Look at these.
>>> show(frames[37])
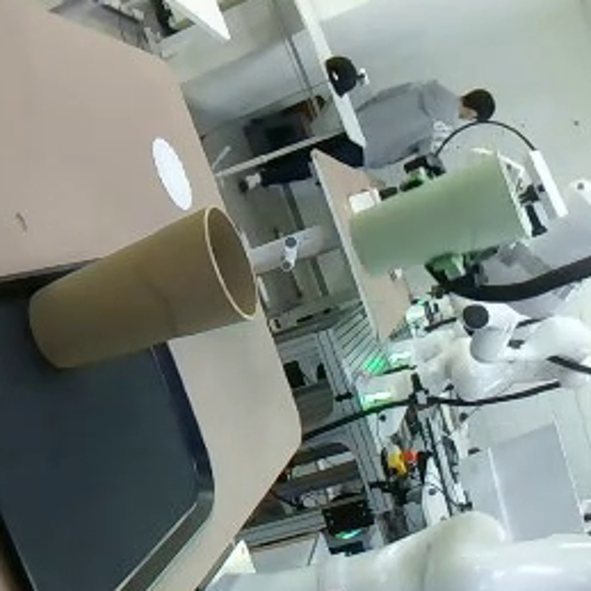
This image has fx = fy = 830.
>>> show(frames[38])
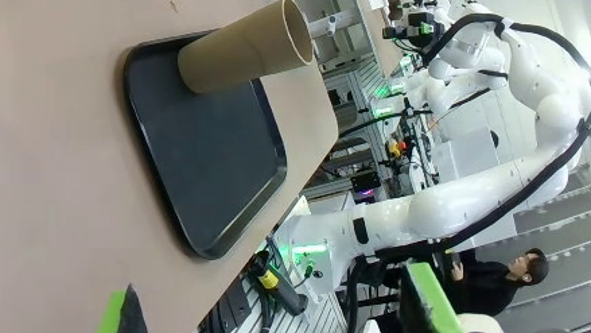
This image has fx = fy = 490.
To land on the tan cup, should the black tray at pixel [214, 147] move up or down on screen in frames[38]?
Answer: up
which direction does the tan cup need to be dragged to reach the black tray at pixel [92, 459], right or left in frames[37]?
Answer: left
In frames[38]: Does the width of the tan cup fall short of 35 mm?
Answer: no
